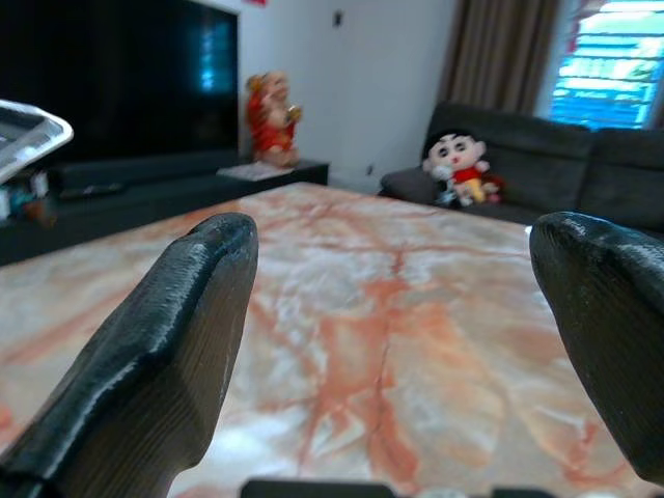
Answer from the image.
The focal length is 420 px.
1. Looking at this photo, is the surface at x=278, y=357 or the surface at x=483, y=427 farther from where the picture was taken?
The surface at x=278, y=357
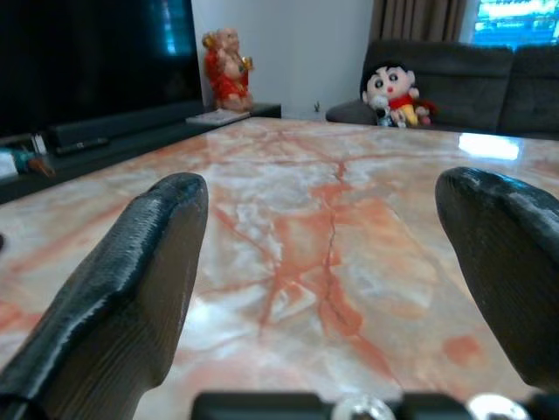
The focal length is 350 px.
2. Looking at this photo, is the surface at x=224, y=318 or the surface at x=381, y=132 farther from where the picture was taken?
The surface at x=381, y=132
